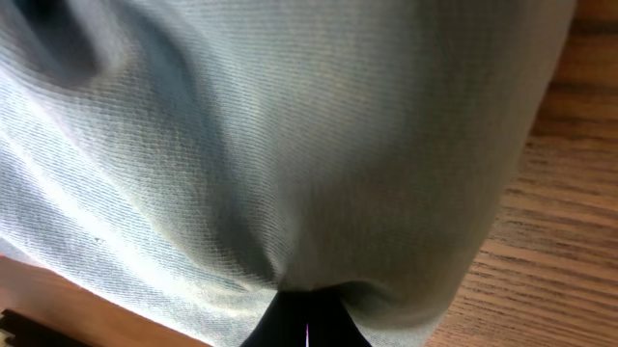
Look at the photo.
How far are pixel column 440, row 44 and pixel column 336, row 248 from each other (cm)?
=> Roughly 5.4 cm.
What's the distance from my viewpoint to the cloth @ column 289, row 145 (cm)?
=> The camera is 7.4 cm from the cloth @ column 289, row 145.
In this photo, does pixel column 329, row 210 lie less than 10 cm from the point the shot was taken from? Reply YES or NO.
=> YES.
